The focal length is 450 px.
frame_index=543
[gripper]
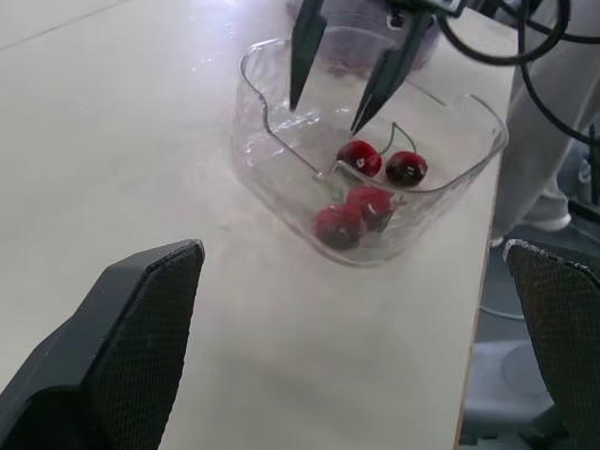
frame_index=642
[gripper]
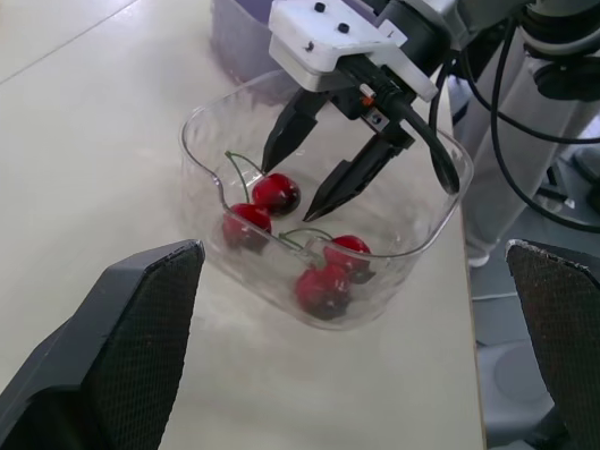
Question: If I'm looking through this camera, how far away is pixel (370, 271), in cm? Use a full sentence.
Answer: From the lens, pixel (370, 271) is about 25.5 centimeters away.

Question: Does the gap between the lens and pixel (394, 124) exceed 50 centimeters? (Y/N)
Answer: N.

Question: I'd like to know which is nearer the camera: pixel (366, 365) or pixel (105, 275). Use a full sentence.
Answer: Between pixel (366, 365) and pixel (105, 275), the lens is nearest to pixel (105, 275).

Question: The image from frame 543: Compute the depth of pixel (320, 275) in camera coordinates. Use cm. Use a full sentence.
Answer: The camera's distance to pixel (320, 275) comes out to 26.6 centimeters.

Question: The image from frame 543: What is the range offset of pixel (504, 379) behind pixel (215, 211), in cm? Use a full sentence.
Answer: Pixel (504, 379) sits deeper in the scene than pixel (215, 211), by 11.8 centimeters.

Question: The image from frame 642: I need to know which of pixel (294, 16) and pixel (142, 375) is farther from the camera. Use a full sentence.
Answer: For pixel (294, 16) versus pixel (142, 375), the deeper object is pixel (294, 16).

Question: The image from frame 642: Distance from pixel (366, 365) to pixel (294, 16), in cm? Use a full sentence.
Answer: Taking depth into account, pixel (294, 16) and pixel (366, 365) are 18.5 centimeters apart.

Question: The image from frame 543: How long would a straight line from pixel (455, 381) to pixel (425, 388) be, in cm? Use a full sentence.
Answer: The vector from pixel (455, 381) to pixel (425, 388) has a length of 2.1 centimeters.

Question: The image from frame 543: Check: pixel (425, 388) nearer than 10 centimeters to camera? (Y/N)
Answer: N.

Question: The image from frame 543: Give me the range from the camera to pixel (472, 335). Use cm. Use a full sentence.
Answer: Pixel (472, 335) has a depth from the camera of 26.6 centimeters.

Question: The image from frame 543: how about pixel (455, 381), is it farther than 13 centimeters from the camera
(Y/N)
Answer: Y.

